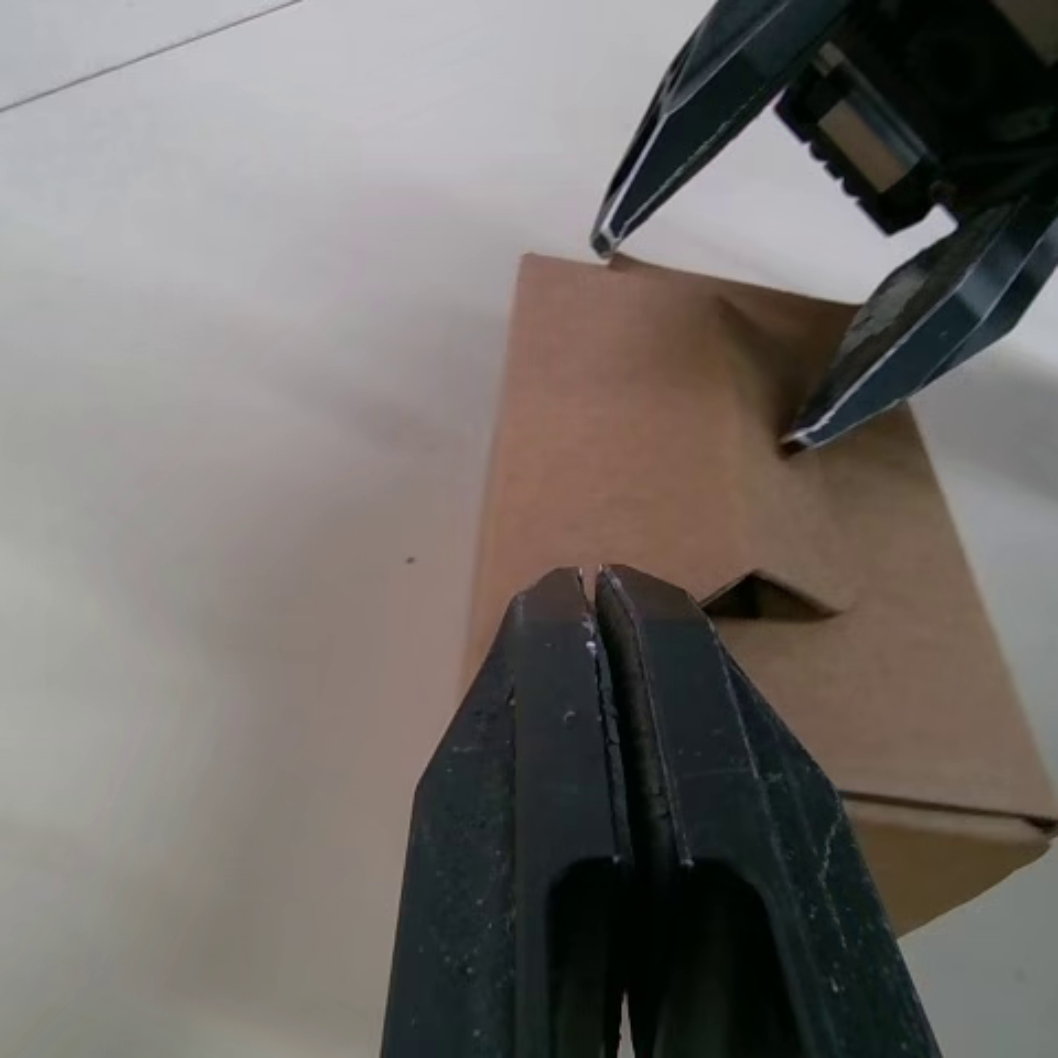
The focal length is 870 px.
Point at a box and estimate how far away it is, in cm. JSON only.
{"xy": [655, 384], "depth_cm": 12.8}
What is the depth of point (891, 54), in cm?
14.4
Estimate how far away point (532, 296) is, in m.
0.139
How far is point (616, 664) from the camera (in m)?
0.075
